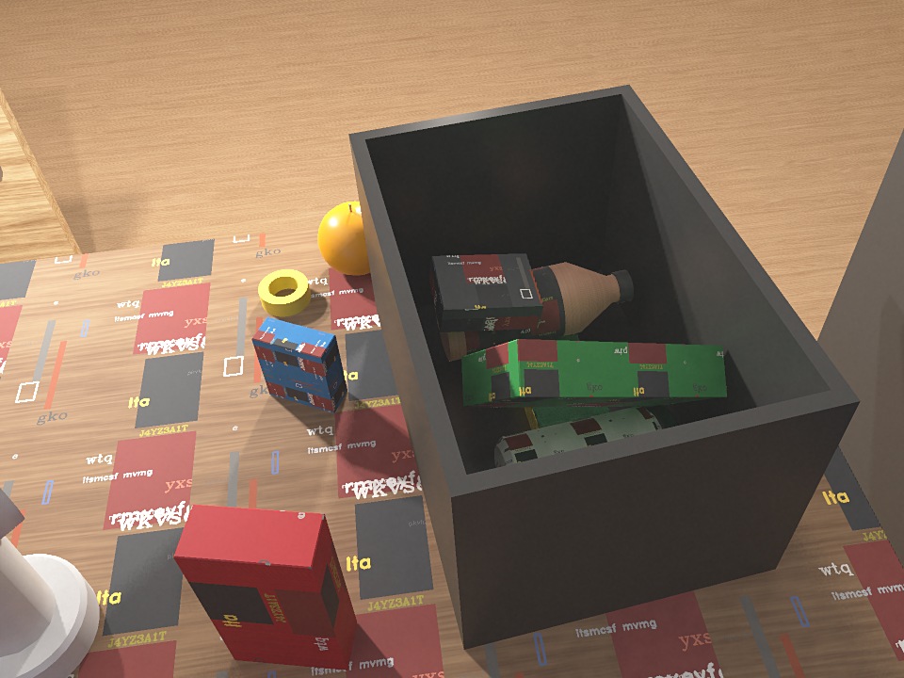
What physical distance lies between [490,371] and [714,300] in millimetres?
191

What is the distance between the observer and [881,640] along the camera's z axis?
2.106 feet

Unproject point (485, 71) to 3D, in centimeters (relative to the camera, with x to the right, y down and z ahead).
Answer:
(11.3, -90.8, 286.9)

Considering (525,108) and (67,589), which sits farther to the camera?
(525,108)

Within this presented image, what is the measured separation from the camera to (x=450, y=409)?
80.5 centimetres

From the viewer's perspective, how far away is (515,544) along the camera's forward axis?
54.9cm

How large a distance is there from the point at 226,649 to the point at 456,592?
0.644 feet

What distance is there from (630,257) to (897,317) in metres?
0.471

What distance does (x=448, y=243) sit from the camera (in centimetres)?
84.3

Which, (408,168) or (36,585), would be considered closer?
(36,585)

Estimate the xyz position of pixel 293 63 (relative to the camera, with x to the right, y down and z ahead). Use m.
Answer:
(-0.555, -0.963, 2.960)

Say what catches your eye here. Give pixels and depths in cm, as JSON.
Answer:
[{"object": "box", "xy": [484, 293], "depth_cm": 71.1}]

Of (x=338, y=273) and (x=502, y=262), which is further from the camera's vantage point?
(x=338, y=273)

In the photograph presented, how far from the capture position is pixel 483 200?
81.4 centimetres

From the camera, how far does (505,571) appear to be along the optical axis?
57.2cm

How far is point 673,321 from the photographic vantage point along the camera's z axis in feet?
2.472

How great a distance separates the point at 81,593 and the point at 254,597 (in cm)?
18.7

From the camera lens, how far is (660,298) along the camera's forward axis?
2.534 feet
